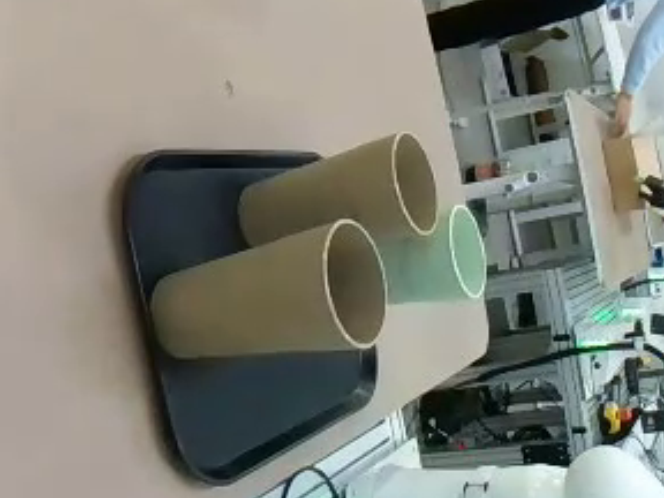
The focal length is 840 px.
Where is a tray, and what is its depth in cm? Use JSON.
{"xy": [238, 411], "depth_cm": 69.0}
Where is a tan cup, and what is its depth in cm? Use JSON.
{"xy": [305, 293], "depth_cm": 52.5}
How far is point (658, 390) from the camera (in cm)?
295.1
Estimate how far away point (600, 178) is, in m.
2.441
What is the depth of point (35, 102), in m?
0.527
